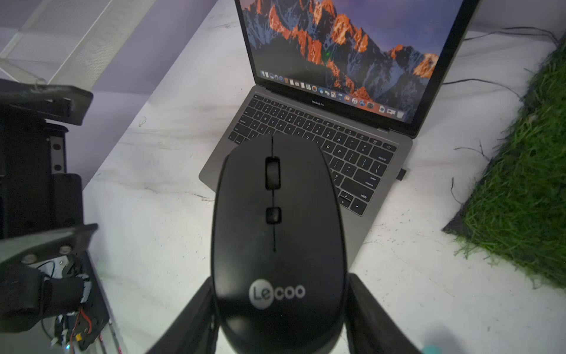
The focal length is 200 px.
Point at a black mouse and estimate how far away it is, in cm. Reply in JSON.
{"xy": [280, 270], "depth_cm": 7.4}
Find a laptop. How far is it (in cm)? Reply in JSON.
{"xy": [350, 63], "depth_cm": 25.6}
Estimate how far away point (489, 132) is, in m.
0.24
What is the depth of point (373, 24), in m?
0.21
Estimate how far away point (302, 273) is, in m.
0.07
